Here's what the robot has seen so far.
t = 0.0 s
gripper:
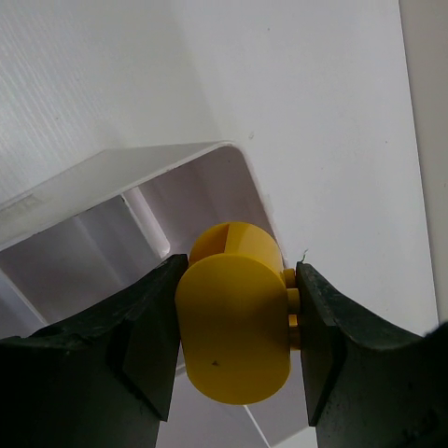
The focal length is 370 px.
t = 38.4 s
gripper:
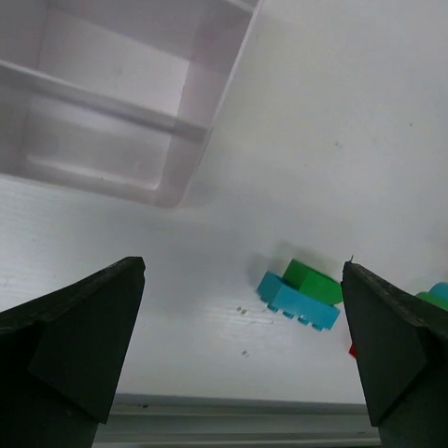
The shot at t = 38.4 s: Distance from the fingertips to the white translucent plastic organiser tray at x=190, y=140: 8.6 cm.
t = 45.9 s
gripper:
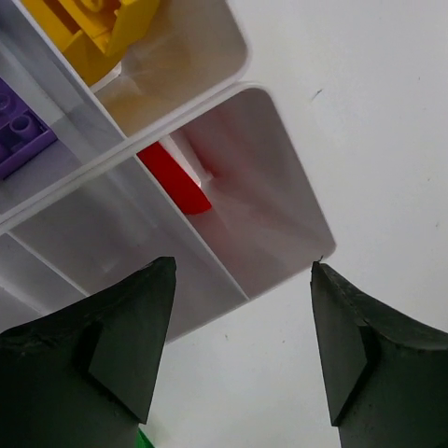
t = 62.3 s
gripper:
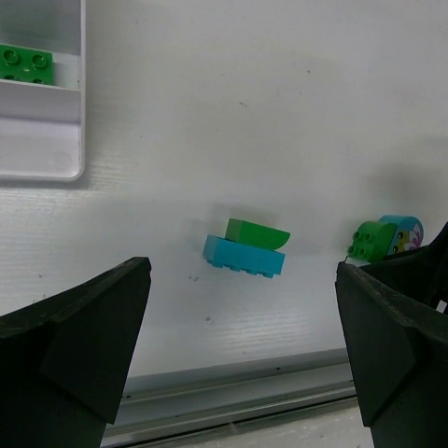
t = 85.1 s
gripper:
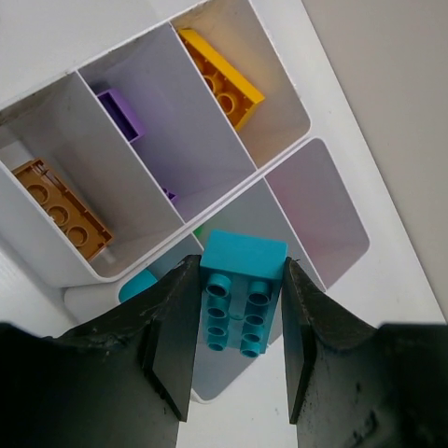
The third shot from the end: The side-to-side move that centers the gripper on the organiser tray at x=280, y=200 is 1.8 cm to the right.
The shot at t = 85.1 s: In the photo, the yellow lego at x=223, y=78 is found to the left of the gripper.
